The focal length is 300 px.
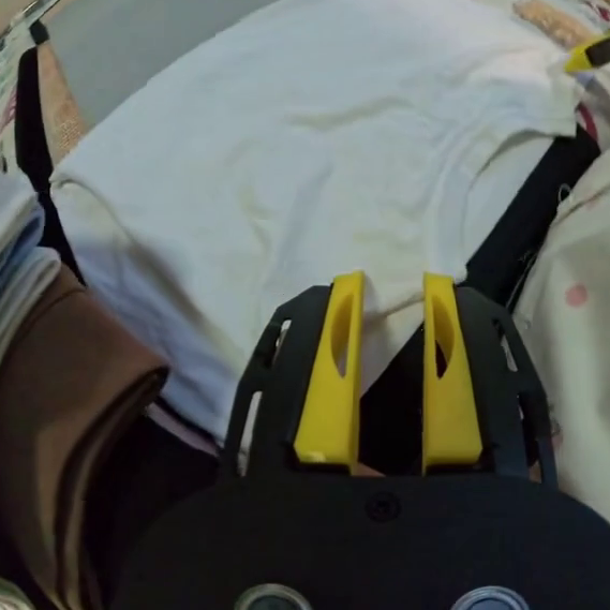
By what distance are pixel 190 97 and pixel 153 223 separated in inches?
5.93

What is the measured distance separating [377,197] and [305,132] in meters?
0.091

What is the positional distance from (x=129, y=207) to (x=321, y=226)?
180 millimetres

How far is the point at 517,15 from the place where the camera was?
0.280 m

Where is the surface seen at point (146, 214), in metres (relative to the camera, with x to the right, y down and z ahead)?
(-0.142, -0.072, 0.243)

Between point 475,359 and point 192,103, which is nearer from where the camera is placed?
point 475,359

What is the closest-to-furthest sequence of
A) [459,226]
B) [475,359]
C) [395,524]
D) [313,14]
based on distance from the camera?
[395,524] → [475,359] → [459,226] → [313,14]

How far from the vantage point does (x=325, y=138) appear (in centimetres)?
23.5

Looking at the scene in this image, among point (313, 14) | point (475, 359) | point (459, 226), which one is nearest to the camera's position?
point (475, 359)

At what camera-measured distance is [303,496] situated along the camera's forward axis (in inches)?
2.12

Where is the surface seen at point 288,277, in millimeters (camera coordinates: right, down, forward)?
(-12, -20, 217)

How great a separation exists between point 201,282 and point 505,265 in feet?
0.776

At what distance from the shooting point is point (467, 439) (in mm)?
60

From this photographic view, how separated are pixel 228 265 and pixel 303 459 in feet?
0.584

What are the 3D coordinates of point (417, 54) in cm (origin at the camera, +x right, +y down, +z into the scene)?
(11.0, -28.8, 25.1)

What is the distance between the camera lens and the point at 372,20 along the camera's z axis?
10.84 inches

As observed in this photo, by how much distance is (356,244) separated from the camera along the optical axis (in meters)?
0.214

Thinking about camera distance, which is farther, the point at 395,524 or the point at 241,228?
the point at 241,228

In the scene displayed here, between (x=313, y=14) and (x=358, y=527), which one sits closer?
(x=358, y=527)

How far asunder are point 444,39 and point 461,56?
4.2cm

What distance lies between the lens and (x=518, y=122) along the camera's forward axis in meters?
0.221

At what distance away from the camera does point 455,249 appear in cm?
20.4

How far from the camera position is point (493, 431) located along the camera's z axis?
2.31 inches
